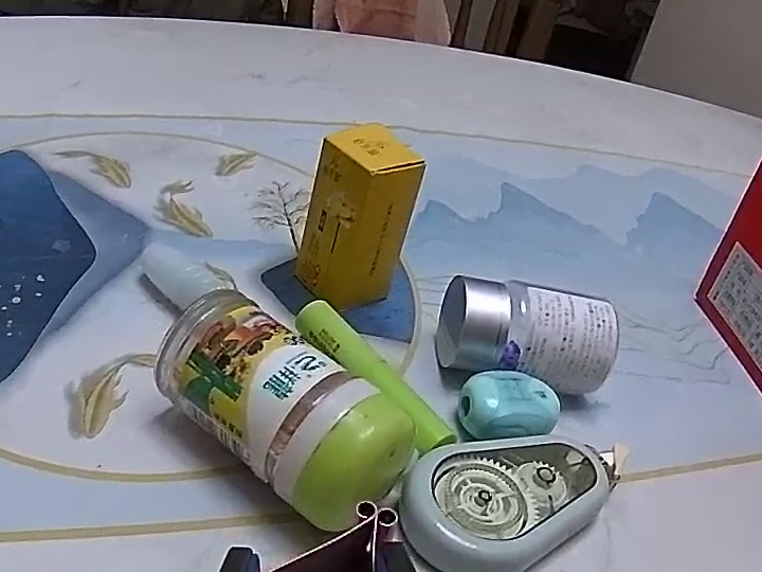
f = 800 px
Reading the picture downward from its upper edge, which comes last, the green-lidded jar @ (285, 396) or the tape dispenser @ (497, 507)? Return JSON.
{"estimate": "the tape dispenser"}
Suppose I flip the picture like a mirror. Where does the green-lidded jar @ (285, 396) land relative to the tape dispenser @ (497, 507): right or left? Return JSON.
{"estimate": "right"}
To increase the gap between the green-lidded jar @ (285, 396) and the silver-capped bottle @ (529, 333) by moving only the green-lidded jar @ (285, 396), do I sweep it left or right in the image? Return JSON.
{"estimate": "left"}
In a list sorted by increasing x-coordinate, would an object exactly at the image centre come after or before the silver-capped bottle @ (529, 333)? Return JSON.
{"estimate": "before"}
